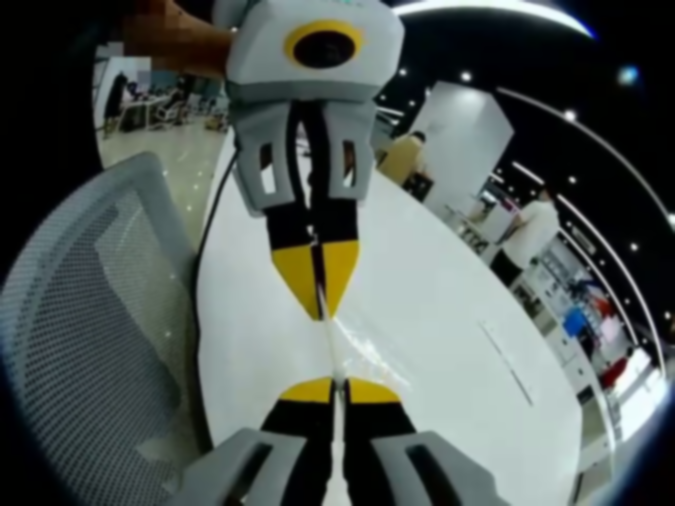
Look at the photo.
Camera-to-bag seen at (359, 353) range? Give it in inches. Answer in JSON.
{"estimate_in": 10.7}

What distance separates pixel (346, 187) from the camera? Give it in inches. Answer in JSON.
{"estimate_in": 4.6}

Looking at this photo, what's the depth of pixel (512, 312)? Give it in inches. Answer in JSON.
{"estimate_in": 27.1}

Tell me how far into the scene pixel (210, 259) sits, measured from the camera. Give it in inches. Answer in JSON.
{"estimate_in": 11.0}

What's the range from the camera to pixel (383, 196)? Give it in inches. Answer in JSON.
{"estimate_in": 39.5}

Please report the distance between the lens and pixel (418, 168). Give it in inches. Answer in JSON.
{"estimate_in": 94.2}

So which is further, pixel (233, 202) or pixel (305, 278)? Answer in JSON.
{"estimate": "pixel (233, 202)"}

